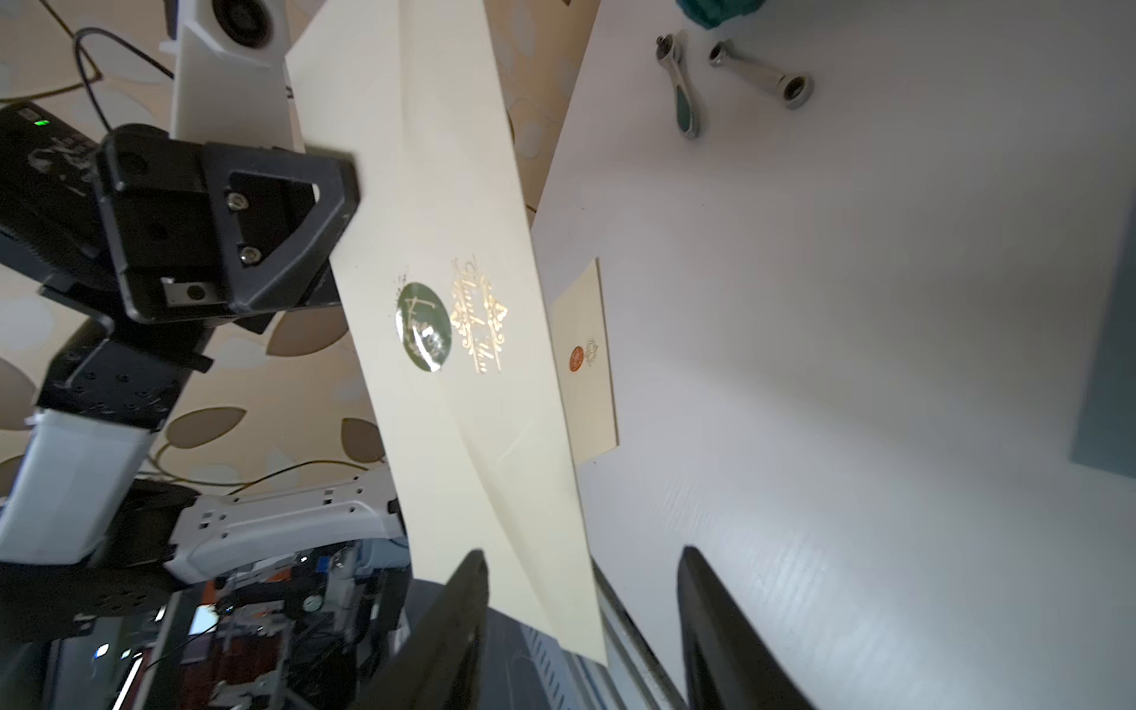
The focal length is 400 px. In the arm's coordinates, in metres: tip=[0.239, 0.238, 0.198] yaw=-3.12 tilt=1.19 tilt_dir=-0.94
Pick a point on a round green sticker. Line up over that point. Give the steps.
Round green sticker: pixel (423, 319)
Where the gripper would land: (896, 553)
Error right in the image ≈ -0.052 m
Error up in the image ≈ 0.075 m
Image right, in the arm's axes = (cos(yaw), sin(yaw)) = (cos(-3.12), sin(-3.12)) = (-1.000, -0.022)
Image up, in the arm's axes = (-sin(yaw), cos(yaw)) = (0.022, -1.000)
Move = error right * image right + error up * image up = -0.052 * (-1.000, -0.022) + 0.075 * (0.022, -1.000) = (0.054, -0.074) m
Target = tip + move = (0.239, 0.238) + (0.054, -0.074) = (0.293, 0.164) m
Distance to move = sqrt(0.054^2 + (-0.074)^2) = 0.092 m
Lined up before moving (within 0.02 m)? 0.092 >= 0.02, so no
